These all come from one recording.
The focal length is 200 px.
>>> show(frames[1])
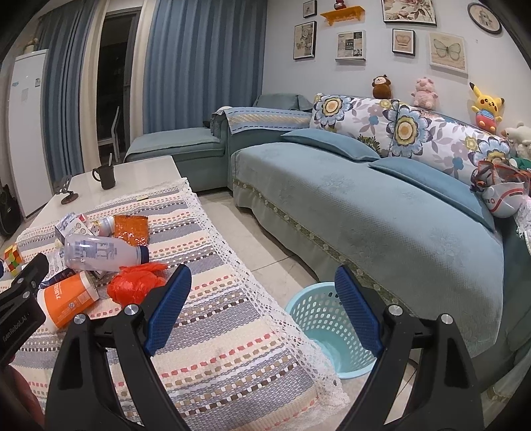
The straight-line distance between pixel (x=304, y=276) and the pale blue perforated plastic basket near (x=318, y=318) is 34.8 centimetres.
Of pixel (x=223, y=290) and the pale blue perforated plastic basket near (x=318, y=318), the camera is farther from the pale blue perforated plastic basket near (x=318, y=318).
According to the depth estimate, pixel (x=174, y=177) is 76.3 centimetres from the camera.
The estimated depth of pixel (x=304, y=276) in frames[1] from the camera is 87.1 centimetres.
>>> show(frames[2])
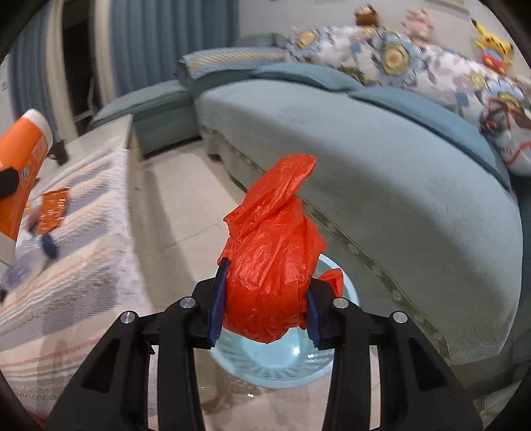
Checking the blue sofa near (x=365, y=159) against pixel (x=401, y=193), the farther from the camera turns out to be the blue sofa near (x=365, y=159).
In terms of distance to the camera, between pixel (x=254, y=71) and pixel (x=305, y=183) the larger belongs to pixel (x=254, y=71).
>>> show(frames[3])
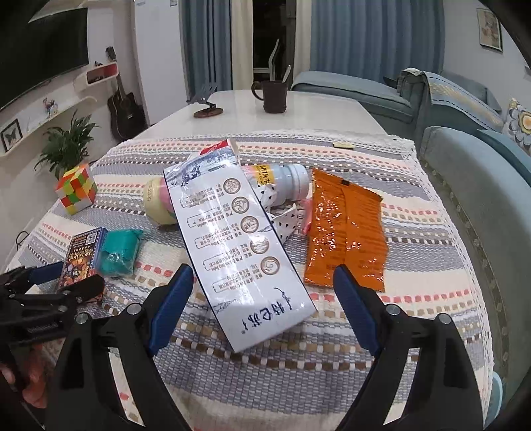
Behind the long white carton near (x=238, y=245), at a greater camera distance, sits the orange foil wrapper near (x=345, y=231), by 4.6 centimetres.
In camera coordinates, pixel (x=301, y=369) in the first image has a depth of 19.2 centimetres.
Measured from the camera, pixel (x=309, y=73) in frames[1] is 164.3 centimetres away.
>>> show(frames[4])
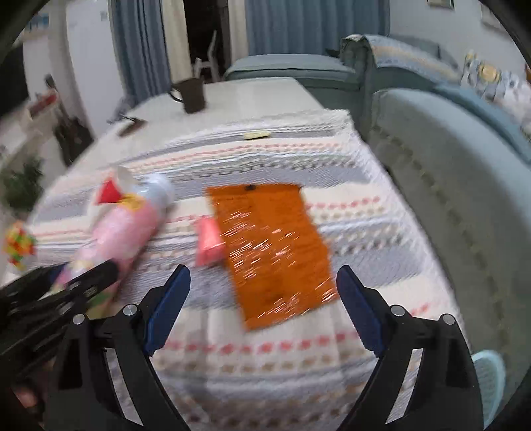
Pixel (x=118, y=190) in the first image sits 63.5 centimetres from the camera.
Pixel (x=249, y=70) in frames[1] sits 214.9 centimetres from the camera.
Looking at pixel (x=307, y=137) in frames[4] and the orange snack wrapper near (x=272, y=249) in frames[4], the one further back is pixel (x=307, y=137) in frames[4].
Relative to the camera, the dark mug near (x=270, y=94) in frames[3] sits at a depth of 49.8 centimetres.
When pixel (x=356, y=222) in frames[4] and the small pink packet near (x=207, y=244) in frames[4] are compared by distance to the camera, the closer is the small pink packet near (x=207, y=244) in frames[4].
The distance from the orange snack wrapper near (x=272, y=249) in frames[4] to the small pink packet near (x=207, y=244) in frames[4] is 4.8 centimetres.
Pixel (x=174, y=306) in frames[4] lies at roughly 8.7 centimetres from the camera.
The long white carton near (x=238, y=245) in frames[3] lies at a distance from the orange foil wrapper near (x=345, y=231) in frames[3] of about 9.7 centimetres.
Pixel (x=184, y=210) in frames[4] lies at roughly 20.7 centimetres from the camera.
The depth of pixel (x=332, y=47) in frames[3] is 140.3 centimetres.
